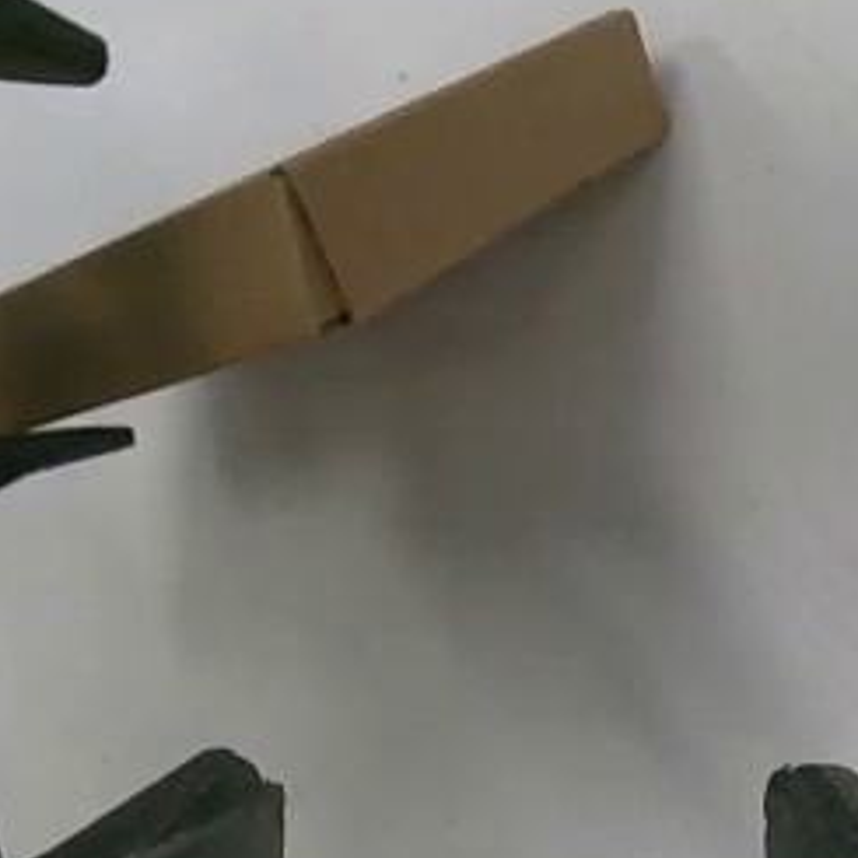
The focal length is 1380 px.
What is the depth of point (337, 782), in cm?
38.7
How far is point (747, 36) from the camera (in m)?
0.335
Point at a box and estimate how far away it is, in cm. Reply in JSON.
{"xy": [313, 246], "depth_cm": 25.2}
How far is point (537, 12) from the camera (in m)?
0.385
